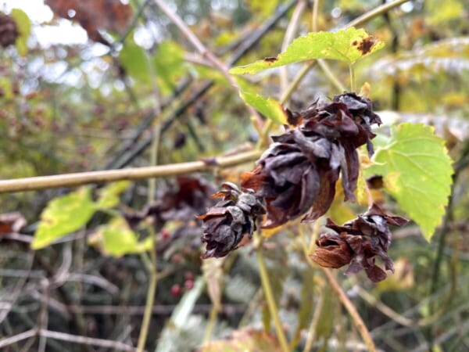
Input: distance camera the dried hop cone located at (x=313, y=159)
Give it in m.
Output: 0.160
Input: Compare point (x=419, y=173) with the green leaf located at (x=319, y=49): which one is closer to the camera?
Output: green leaf located at (x=319, y=49)
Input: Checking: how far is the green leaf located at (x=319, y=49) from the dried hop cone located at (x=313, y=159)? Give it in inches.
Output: 1.8
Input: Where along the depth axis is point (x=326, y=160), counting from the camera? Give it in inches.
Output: 6.3
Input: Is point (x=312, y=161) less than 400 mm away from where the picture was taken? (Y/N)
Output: Y
